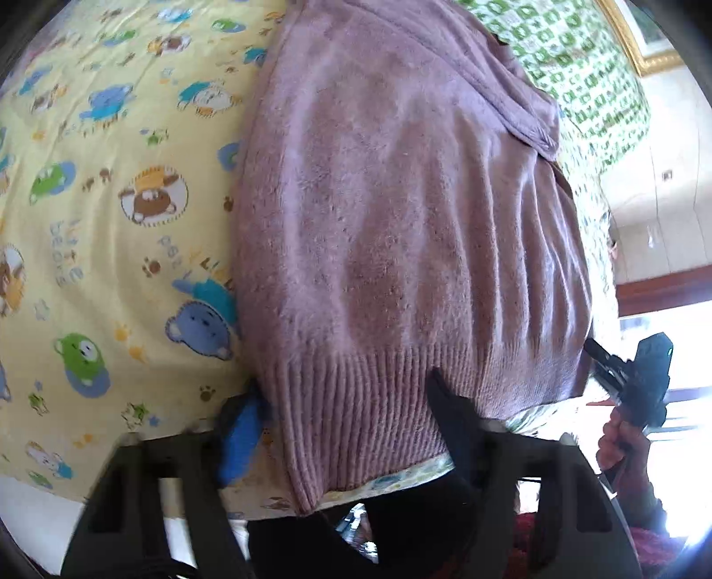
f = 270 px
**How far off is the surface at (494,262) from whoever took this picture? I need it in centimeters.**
It's about 18.0 cm away.

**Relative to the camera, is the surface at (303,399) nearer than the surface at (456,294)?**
Yes

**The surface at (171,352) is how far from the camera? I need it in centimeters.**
The surface at (171,352) sits about 9.5 cm away.

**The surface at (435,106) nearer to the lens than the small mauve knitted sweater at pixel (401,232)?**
No

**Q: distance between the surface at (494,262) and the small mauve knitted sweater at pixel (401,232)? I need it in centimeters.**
roughly 8.5 cm

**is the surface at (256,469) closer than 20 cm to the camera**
Yes

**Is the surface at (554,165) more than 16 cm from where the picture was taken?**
Yes

